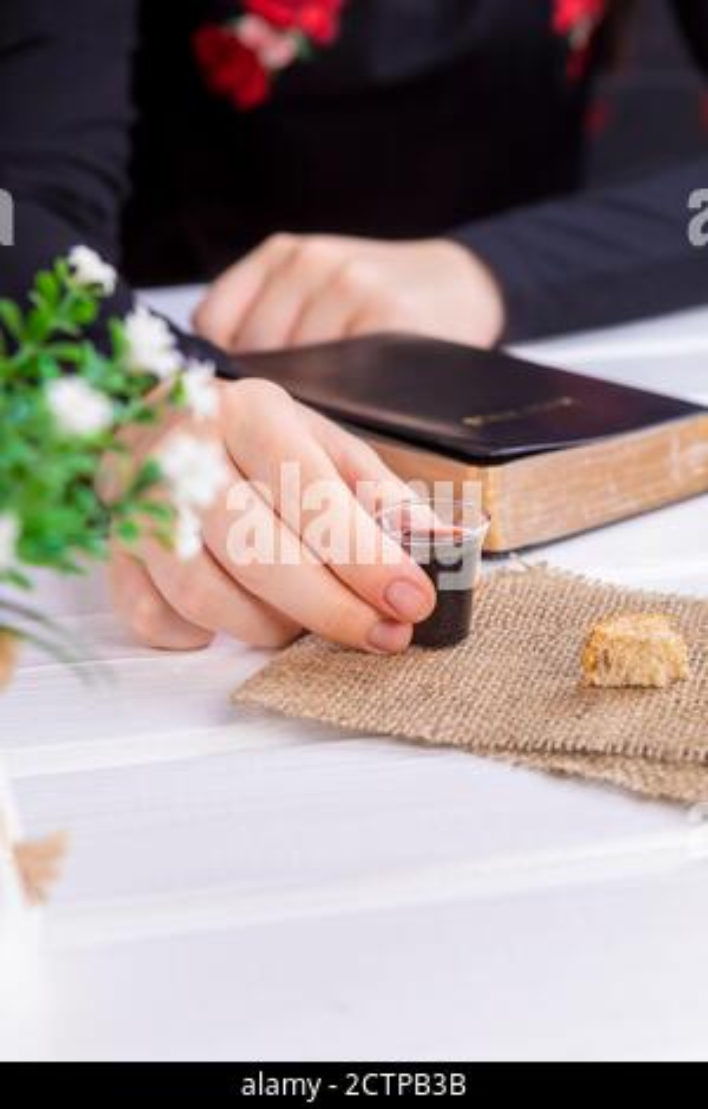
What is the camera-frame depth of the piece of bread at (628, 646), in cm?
67.1
